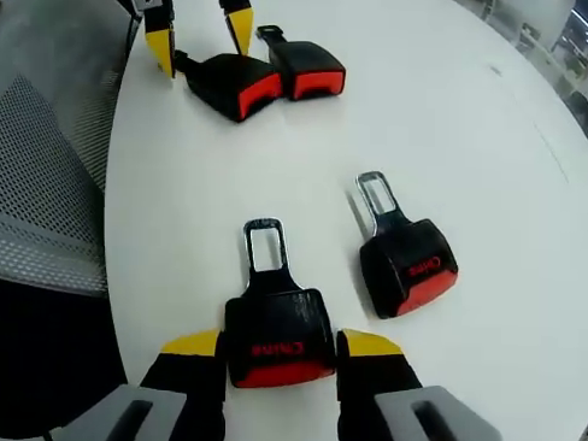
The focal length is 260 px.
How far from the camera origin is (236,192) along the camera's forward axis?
0.16 metres

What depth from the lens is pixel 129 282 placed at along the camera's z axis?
0.13 meters

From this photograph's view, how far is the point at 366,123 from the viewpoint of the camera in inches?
8.15

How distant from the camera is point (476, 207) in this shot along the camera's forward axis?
186mm

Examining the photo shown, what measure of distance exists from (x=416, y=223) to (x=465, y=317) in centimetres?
8.3

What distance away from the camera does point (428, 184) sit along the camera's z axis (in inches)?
7.36

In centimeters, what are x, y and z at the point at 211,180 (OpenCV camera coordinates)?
(-5.5, -2.7, 16.4)

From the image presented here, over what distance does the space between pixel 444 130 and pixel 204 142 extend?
23.4 cm

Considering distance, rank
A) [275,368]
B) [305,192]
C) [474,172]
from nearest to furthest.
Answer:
[275,368], [305,192], [474,172]

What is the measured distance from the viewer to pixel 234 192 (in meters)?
0.16

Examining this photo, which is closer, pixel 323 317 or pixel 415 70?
pixel 323 317

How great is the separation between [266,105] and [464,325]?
0.23m

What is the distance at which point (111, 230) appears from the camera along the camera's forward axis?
13.9cm

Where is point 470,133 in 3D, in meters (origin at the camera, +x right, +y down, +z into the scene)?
(0.210, -0.102, 0.235)

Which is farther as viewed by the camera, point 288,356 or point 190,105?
point 190,105

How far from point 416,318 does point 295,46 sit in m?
0.24

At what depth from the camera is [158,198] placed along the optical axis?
0.504ft

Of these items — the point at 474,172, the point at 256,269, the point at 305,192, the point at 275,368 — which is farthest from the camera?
the point at 474,172

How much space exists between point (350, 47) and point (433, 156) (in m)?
0.18

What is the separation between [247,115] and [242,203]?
0.242ft

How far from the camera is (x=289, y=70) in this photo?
0.586 feet

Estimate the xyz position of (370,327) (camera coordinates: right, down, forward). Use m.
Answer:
(0.046, 0.061, 0.135)

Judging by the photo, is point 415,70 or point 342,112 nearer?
point 342,112
